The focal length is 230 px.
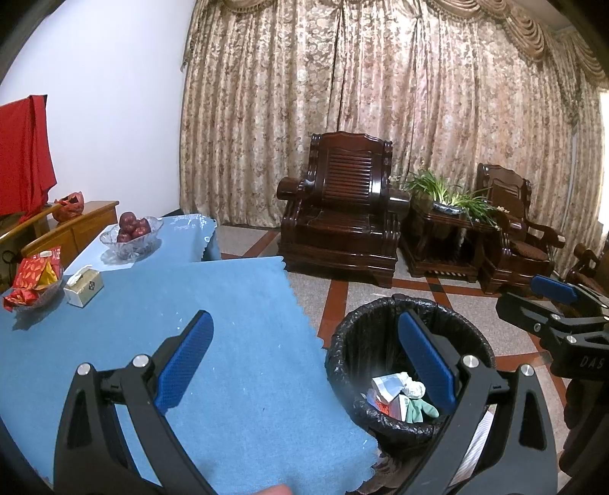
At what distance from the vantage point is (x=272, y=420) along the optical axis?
26.9 cm

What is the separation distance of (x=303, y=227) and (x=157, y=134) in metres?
1.878

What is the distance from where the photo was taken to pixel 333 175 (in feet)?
6.290

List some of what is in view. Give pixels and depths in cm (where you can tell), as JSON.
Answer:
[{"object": "plant", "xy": [433, 188], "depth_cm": 159.5}, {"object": "blue tablecloth", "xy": [236, 328], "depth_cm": 44.4}, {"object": "tissue box", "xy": [82, 284]}]

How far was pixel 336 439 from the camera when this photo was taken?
241mm

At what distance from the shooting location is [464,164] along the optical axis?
1741 mm

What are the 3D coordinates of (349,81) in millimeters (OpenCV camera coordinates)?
(393, -1521, 1687)

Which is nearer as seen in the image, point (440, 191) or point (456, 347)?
point (456, 347)

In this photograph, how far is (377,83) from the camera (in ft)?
5.486

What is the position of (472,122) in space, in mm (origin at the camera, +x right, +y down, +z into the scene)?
(1580, -1217, 1556)

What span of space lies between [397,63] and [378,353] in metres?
2.334

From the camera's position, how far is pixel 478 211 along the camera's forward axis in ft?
4.733

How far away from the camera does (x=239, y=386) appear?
1.047ft

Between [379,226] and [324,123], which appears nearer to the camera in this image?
[379,226]

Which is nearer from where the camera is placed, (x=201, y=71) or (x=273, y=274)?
(x=273, y=274)

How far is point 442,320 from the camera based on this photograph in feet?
1.515

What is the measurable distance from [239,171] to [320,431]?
94.28 inches

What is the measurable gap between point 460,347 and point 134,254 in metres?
1.006
